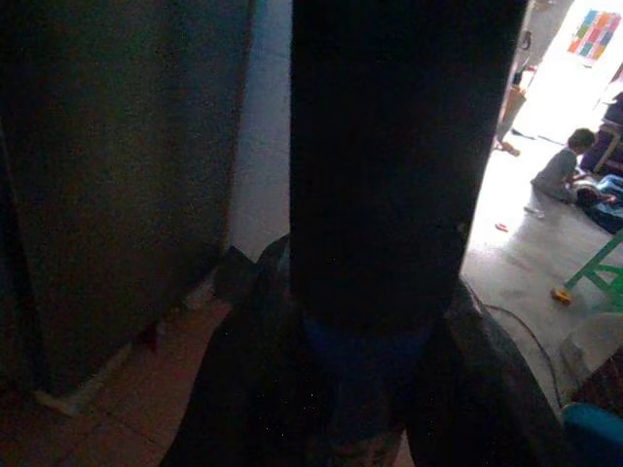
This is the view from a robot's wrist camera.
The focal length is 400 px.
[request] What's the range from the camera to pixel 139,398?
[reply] 920 millimetres
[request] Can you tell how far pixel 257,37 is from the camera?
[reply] 993 millimetres
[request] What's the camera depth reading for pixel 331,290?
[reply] 58 millimetres
